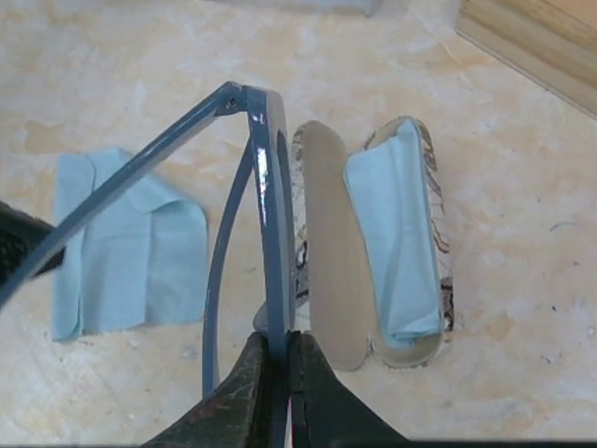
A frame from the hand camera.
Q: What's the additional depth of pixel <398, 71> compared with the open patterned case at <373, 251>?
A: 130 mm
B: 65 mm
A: B
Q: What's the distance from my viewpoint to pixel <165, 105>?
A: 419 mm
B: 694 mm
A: A
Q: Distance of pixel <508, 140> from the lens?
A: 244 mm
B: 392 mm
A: B
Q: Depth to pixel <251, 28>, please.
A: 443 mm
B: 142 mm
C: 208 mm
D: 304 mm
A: A
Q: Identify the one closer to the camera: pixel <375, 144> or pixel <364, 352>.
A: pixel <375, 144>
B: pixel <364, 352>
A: B
